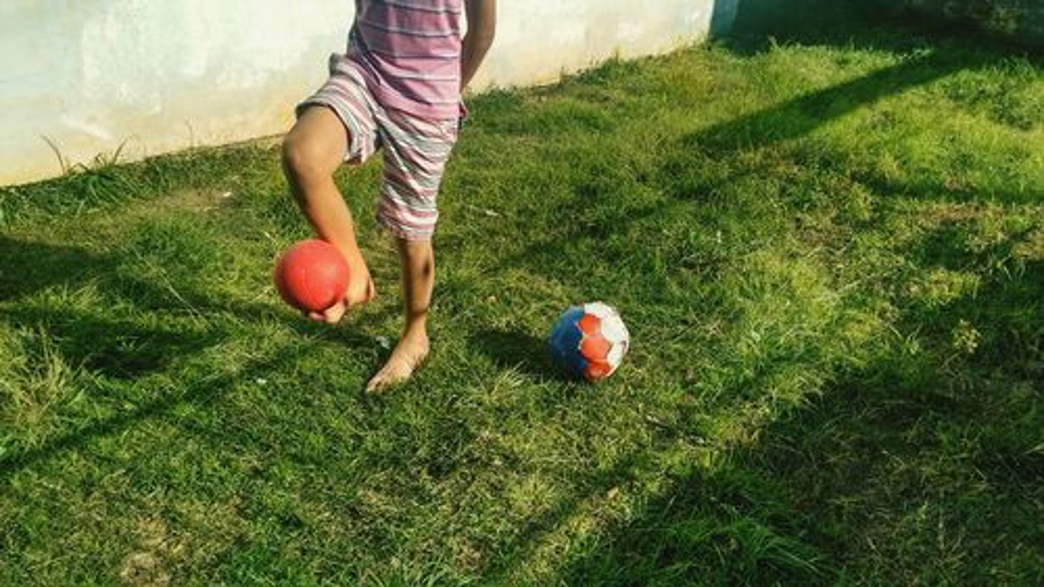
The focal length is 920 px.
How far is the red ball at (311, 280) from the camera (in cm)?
282.8
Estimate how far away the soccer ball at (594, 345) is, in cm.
332.8
